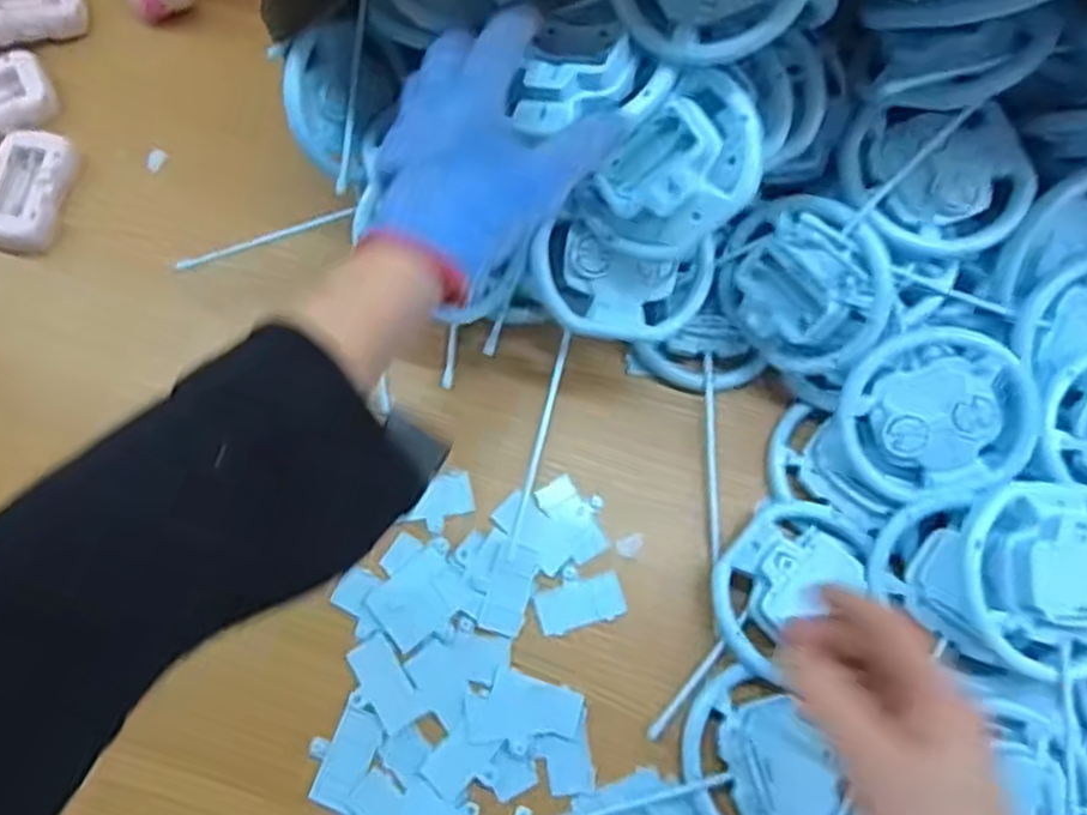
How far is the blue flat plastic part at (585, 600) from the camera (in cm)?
52.2
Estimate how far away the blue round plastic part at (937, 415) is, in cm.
50.1
